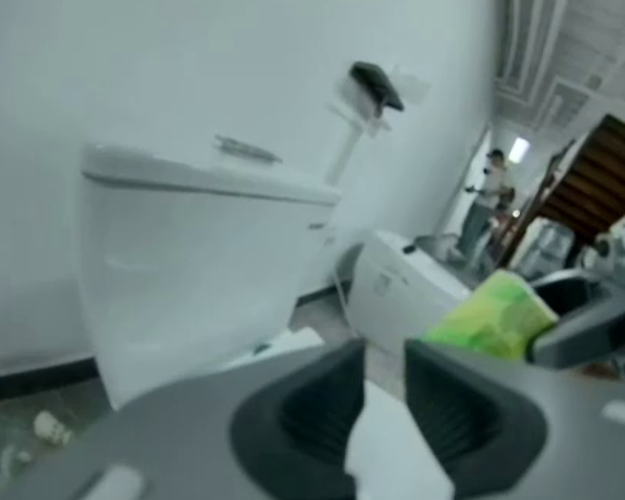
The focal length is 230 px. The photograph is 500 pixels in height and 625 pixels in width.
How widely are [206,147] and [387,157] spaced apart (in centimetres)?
103.8

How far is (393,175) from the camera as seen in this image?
124.9cm

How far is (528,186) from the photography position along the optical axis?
3069mm

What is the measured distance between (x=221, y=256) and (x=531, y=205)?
426.1 centimetres

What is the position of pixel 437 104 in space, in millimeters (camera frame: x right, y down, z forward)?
(715, -899, 1117)

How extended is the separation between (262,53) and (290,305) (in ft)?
1.862

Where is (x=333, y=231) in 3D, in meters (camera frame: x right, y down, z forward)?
(0.098, -0.089, 1.128)

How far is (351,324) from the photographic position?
1.263 m

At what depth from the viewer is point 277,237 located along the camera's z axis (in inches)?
13.50

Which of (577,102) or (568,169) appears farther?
(568,169)

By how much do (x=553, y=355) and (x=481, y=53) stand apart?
85.68 inches

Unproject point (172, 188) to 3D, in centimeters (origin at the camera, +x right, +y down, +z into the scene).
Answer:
(-12.4, -5.0, 19.9)

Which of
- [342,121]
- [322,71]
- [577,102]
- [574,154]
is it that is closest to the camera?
[322,71]

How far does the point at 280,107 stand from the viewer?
1.905 ft

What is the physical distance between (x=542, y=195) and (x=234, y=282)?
14.113 ft

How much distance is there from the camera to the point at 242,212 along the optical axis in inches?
10.71

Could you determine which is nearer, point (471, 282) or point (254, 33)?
point (254, 33)

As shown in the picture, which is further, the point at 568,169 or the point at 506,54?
the point at 568,169

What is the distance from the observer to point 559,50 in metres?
0.922

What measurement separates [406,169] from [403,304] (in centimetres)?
83.8

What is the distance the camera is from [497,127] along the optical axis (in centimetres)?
268.8

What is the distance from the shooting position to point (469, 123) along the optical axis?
1.758m

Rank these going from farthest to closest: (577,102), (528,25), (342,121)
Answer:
(577,102) → (528,25) → (342,121)
